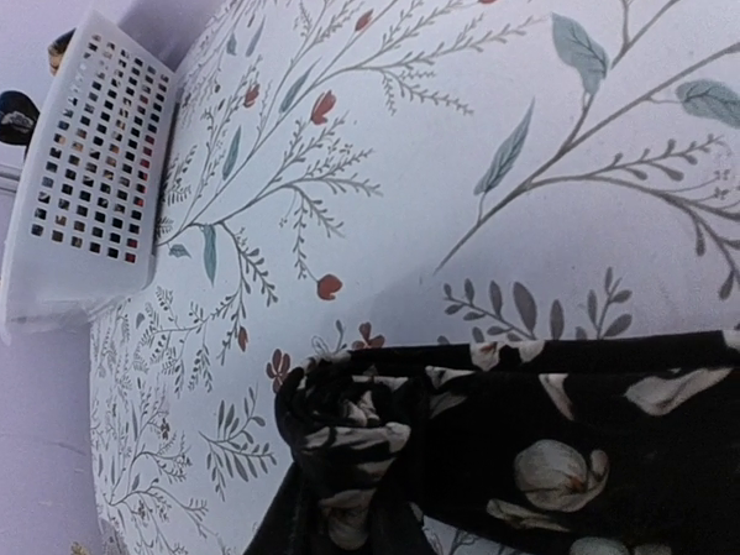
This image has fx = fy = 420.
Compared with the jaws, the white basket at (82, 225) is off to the left.
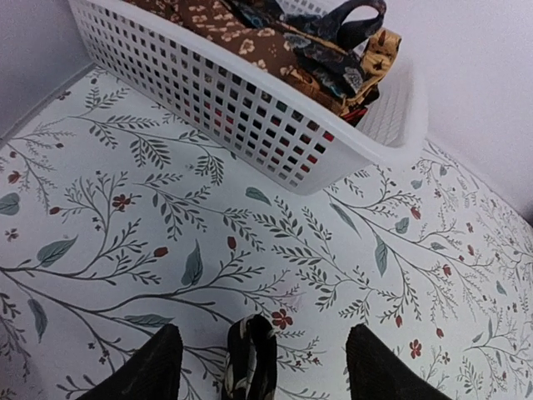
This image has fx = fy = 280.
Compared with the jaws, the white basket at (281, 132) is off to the right.
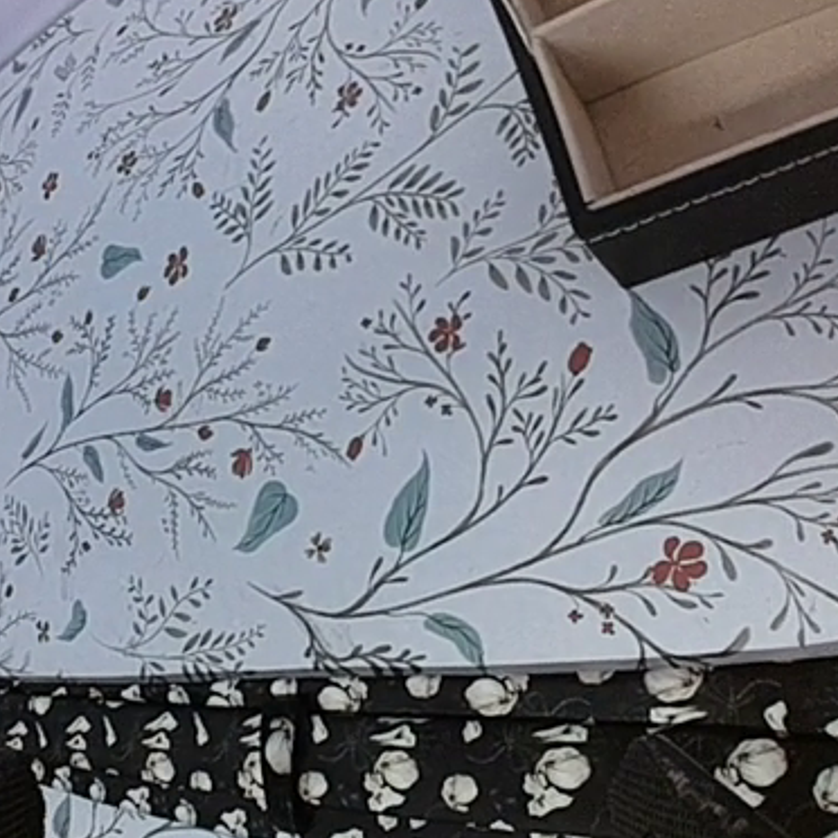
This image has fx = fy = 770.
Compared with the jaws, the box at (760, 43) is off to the right.
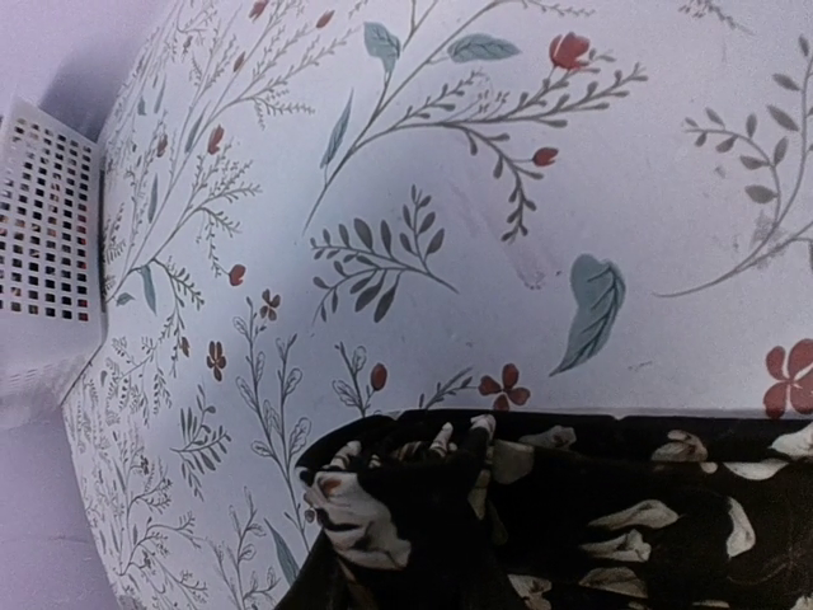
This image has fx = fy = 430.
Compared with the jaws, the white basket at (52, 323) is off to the left.
